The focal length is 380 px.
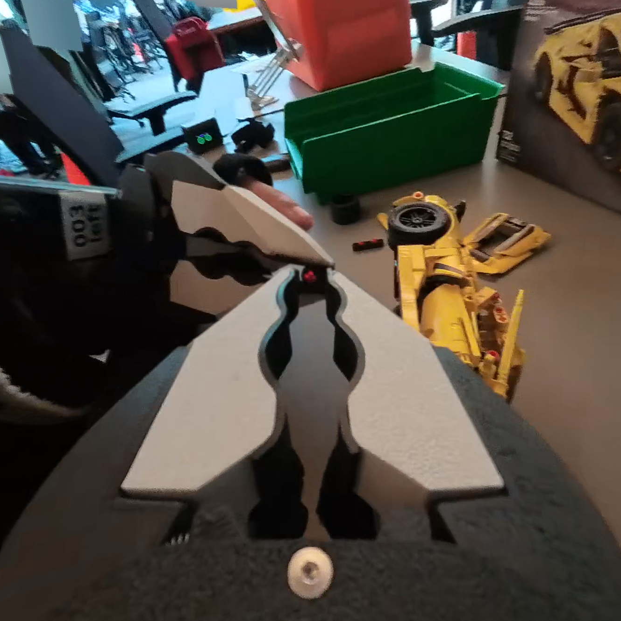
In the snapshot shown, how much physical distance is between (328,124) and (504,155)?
0.309 m

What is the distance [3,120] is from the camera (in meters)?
2.841

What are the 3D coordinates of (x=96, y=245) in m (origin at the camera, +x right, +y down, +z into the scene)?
(-0.131, -0.040, 0.234)

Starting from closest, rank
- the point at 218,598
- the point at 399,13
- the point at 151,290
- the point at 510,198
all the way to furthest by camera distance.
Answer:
1. the point at 218,598
2. the point at 151,290
3. the point at 510,198
4. the point at 399,13

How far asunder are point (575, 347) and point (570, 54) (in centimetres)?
33.7

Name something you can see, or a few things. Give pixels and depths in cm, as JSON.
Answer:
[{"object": "partly built yellow toy car", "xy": [446, 291], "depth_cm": 22.8}, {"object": "orange bag", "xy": [344, 6], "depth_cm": 89.3}, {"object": "loose yellow panel", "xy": [504, 239], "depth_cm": 42.9}, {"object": "black wheel", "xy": [344, 210], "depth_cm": 50.9}, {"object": "green bin", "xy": [391, 126], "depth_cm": 50.6}]

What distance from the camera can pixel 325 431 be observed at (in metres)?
0.302

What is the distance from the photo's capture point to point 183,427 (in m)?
0.074

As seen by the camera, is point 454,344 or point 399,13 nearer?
point 454,344

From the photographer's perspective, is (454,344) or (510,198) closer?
(454,344)

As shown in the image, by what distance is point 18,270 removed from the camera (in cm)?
19.5

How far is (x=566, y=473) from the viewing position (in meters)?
0.065

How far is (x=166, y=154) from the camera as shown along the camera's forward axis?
0.201 meters

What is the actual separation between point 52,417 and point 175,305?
164 mm

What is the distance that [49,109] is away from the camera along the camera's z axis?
0.969 meters

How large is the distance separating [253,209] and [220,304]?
0.160ft

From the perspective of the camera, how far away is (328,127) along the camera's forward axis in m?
0.692

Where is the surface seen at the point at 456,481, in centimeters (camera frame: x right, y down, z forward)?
(2.5, 2.9, 6.4)
